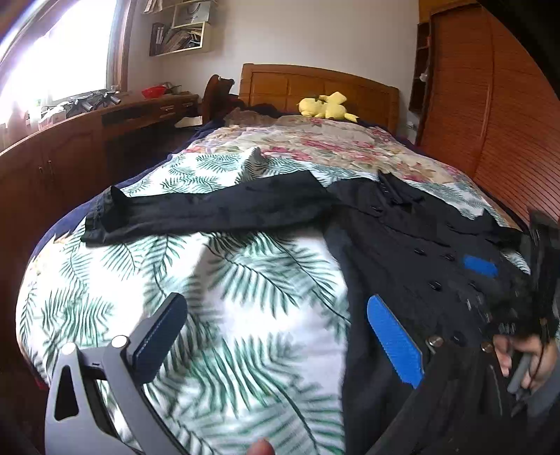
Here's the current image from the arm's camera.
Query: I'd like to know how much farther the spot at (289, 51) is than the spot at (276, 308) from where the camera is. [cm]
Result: 119.3cm
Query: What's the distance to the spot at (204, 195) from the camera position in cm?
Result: 37.6cm
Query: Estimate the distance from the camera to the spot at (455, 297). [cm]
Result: 21.5cm
